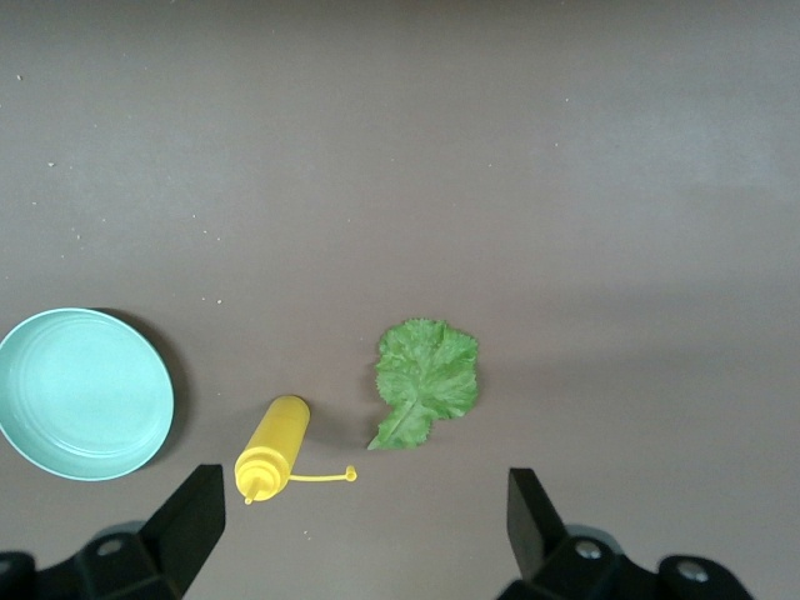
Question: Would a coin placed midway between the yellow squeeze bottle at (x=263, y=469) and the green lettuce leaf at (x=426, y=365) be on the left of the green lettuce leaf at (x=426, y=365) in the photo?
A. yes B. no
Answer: A

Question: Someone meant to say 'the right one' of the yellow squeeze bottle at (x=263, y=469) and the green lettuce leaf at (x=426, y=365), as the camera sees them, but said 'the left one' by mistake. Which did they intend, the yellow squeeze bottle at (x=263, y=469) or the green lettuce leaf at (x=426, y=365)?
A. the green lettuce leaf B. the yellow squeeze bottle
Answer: A

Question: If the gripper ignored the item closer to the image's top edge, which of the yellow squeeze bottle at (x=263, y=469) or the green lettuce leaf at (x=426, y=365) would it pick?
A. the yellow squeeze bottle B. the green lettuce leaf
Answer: A

